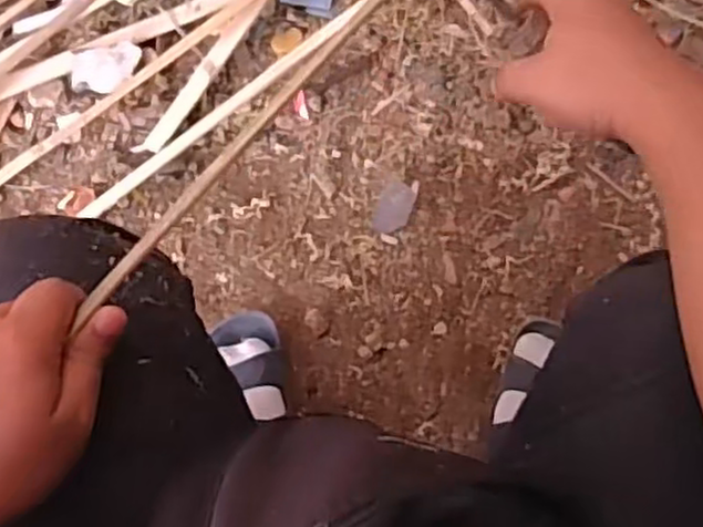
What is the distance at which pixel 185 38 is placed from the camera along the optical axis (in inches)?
35.86

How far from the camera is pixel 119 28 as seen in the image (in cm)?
92.8

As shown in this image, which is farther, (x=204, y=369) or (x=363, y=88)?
(x=363, y=88)

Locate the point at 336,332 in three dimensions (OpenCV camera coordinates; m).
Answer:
(-0.015, 0.072, 0.845)

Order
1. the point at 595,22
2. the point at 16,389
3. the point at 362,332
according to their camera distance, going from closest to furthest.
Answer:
the point at 16,389 < the point at 595,22 < the point at 362,332

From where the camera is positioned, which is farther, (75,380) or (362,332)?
(362,332)

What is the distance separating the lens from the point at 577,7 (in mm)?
421

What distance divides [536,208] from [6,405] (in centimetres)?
64.0

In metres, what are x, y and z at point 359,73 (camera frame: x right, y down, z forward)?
(0.010, -0.225, 0.910)

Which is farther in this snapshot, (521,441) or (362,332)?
(362,332)

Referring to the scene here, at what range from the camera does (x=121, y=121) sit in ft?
2.969

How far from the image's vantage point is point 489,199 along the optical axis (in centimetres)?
87.3

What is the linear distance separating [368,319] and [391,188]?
5.95 inches

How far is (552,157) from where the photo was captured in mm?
881

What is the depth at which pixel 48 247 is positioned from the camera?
46.0 cm

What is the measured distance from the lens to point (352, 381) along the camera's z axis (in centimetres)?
83.2

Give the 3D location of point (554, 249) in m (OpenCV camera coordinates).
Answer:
(0.224, -0.017, 0.851)

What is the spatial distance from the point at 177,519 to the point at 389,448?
10.4 cm

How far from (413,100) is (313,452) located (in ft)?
1.938

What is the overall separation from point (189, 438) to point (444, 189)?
0.501m

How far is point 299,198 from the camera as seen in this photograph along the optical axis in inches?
35.16

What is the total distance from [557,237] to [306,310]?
0.943 ft

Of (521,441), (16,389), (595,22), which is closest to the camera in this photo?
(16,389)
